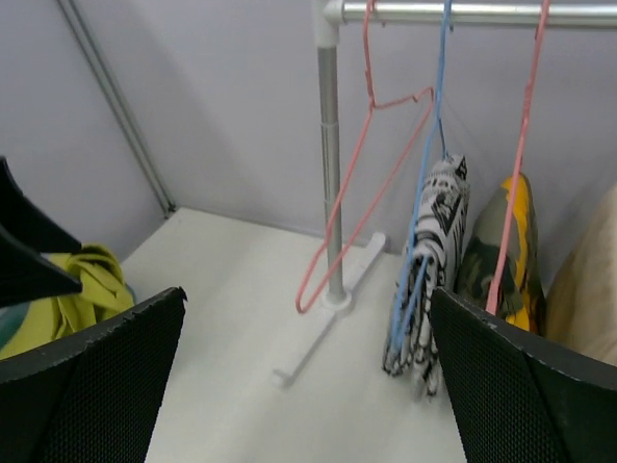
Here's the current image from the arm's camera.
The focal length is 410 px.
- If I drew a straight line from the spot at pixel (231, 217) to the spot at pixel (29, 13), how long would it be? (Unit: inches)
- around 21.8 inches
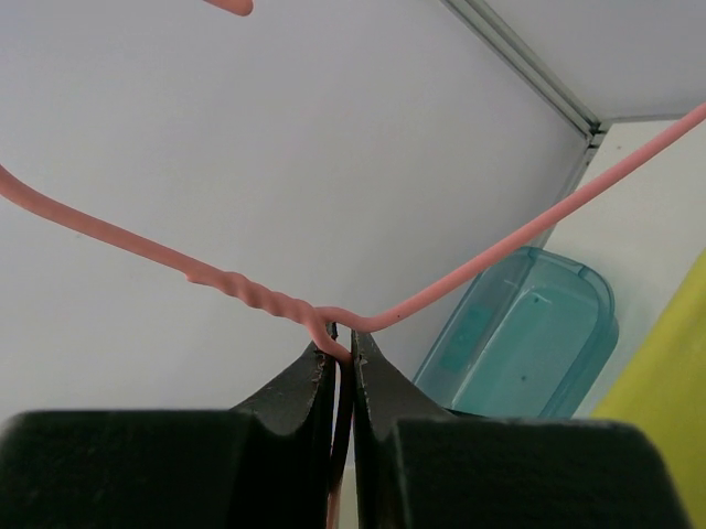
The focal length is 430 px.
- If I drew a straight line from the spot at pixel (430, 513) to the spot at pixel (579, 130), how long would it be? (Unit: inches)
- around 36.2 inches
